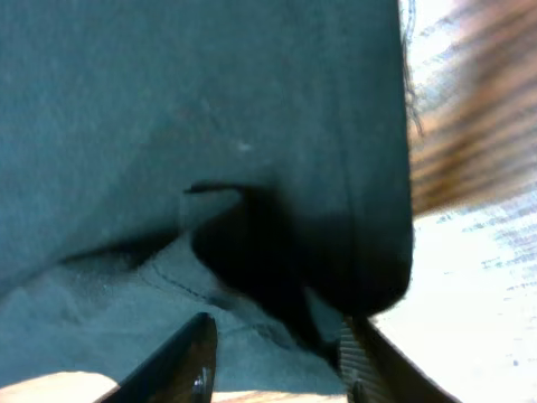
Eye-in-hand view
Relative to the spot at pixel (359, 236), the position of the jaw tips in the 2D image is lower.
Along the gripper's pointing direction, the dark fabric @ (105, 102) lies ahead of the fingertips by 4.1 cm.
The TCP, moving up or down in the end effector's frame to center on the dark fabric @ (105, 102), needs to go 5.2 cm up.
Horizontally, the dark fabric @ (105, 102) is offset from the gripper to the left.
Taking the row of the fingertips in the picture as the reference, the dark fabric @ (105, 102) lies above it.
